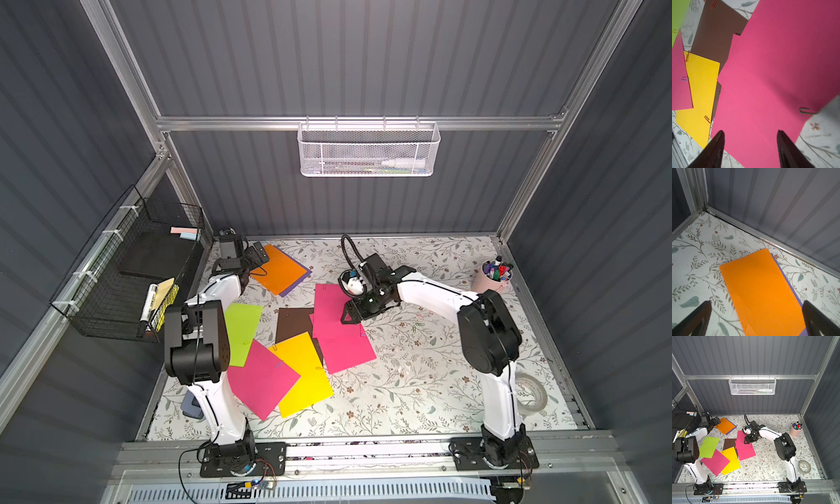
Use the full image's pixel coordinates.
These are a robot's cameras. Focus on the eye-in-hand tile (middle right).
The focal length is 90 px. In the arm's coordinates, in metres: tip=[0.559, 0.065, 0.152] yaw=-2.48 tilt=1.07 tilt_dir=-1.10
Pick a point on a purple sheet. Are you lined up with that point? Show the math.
Purple sheet: pixel (788, 283)
Where the gripper would land if it went straight down: (736, 311)
Error right in the image ≈ 0.143 m
Error up in the image ≈ 0.065 m
Image right, in the arm's axes = (cos(yaw), sin(yaw)) = (cos(-2.48), sin(-2.48)) = (-0.789, -0.614)
Image up, in the arm's axes = (-sin(yaw), cos(yaw)) = (0.614, -0.789)
Move = error right * image right + error up * image up = 0.143 * (-0.789, -0.614) + 0.065 * (0.614, -0.789) = (-0.073, -0.139) m
New position = tip + move = (0.559, 0.065) + (-0.073, -0.139) = (0.486, -0.074) m
Distance to move = sqrt((-0.073)^2 + (-0.139)^2) = 0.157 m
Lined up (within 0.02 m)? 0.157 >= 0.02, so no
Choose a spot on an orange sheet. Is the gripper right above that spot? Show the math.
Orange sheet: pixel (760, 288)
Where the gripper would land if it went straight down: (736, 311)
Error right in the image ≈ 0.058 m
Error up in the image ≈ 0.046 m
Image right, in the arm's axes = (cos(yaw), sin(yaw)) = (cos(-2.48), sin(-2.48)) = (-0.789, -0.614)
Image up, in the arm's axes = (-sin(yaw), cos(yaw)) = (0.614, -0.789)
Move = error right * image right + error up * image up = 0.058 * (-0.789, -0.614) + 0.046 * (0.614, -0.789) = (-0.018, -0.072) m
New position = tip + move = (0.559, 0.065) + (-0.018, -0.072) = (0.541, -0.007) m
Distance to move = sqrt((-0.018)^2 + (-0.072)^2) = 0.074 m
Lined up (within 0.02 m)? 0.074 >= 0.02, so no
